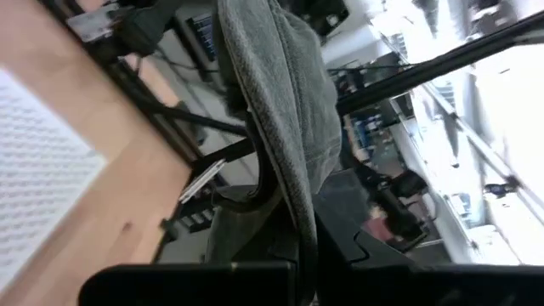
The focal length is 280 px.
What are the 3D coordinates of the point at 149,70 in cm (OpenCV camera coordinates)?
(-34.1, -23.4, 74.8)

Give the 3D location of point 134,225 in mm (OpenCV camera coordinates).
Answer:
(-292, 147, 574)

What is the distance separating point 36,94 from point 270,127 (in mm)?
586

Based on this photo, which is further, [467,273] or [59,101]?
[59,101]

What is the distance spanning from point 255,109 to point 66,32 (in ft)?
2.300

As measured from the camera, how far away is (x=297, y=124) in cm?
8.9

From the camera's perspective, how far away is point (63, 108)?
51.6 centimetres

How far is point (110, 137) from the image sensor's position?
1.935ft

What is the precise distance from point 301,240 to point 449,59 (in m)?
0.646

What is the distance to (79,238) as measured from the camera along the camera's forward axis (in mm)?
465

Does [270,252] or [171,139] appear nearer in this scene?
[270,252]

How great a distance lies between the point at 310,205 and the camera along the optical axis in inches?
3.23

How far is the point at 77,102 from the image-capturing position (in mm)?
547

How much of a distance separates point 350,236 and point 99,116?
65.2 centimetres

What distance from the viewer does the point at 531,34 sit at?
1.718 ft

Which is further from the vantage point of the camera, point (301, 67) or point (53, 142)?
point (53, 142)

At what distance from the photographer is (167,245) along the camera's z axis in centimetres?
63.6

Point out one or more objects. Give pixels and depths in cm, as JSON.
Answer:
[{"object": "fabric", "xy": [285, 102], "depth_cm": 8.7}]
